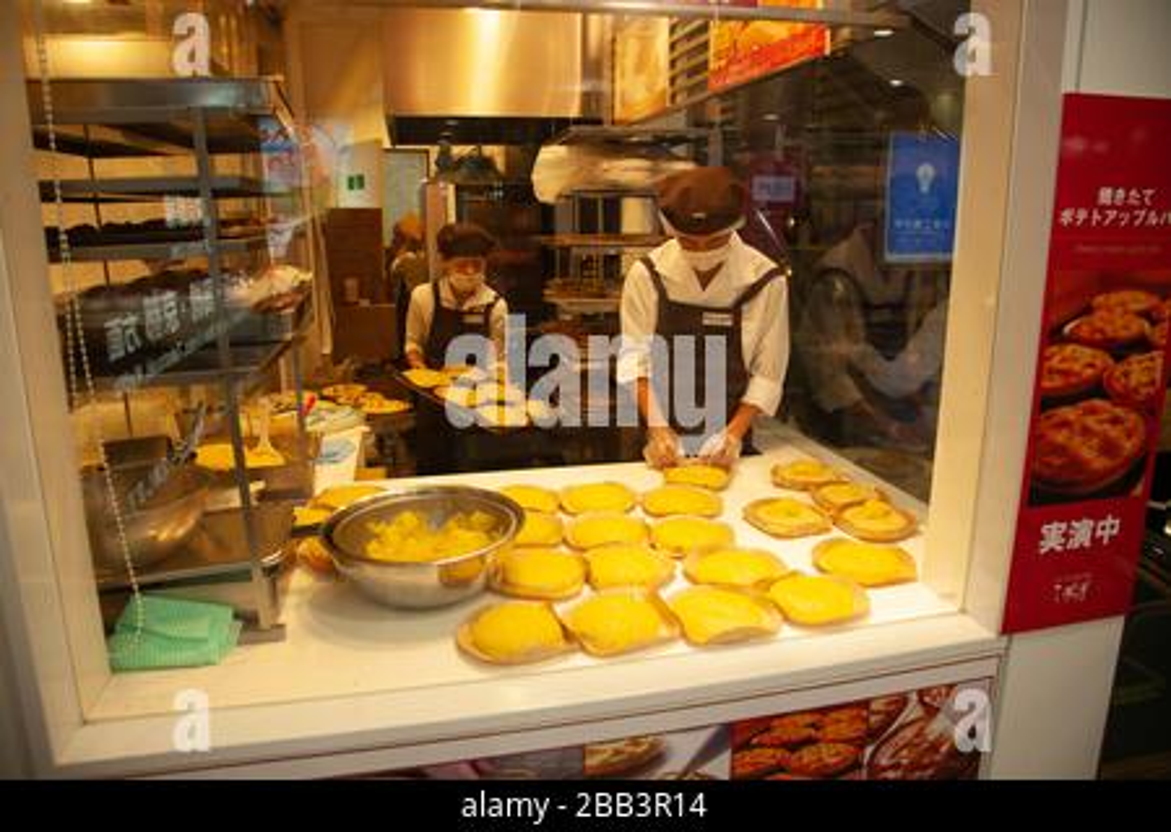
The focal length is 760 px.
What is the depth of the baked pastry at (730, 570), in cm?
142.6
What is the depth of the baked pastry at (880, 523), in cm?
161.5
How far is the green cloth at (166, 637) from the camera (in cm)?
120.4
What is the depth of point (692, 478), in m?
1.900
